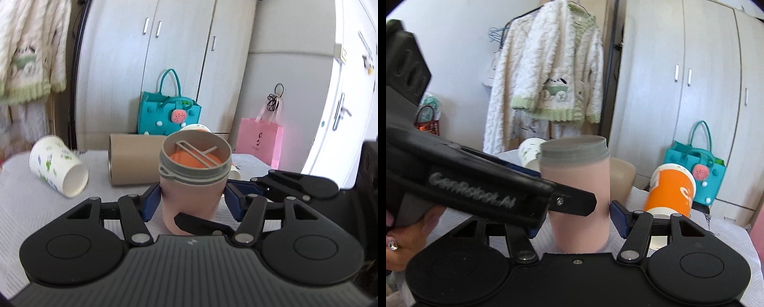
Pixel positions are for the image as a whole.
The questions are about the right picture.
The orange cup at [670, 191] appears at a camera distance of 21.0 centimetres.
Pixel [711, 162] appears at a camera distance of 57.1 centimetres.
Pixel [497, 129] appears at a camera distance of 85.0 centimetres.
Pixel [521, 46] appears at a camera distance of 76.4 centimetres.
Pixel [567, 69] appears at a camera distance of 68.6 centimetres.
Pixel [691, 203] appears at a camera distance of 21.6 centimetres.
